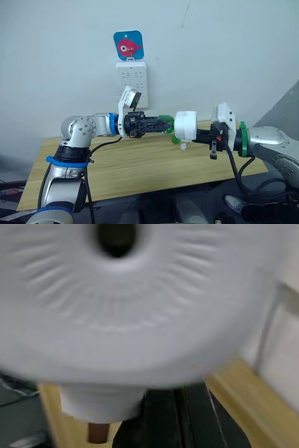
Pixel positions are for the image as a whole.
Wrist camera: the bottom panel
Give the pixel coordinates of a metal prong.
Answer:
(98, 432)

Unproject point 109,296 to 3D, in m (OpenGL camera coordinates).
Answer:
(-0.007, 0.007, -0.050)

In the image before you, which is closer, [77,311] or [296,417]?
[77,311]

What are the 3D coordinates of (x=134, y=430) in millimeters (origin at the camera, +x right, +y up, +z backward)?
(-3, -22, -64)

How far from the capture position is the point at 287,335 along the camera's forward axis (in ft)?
1.248

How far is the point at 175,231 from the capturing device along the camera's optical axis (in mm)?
49

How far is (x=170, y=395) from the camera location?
0.070 meters

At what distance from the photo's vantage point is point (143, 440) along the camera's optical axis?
6.1 centimetres

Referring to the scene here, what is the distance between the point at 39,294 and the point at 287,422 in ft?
1.316

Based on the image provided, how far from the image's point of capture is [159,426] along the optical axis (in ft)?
0.208

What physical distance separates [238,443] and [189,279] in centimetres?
3.8

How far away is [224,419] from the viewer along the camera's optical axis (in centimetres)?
6.8

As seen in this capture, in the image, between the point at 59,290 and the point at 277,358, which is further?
the point at 277,358

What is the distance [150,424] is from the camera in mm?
63

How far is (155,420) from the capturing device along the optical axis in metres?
0.064
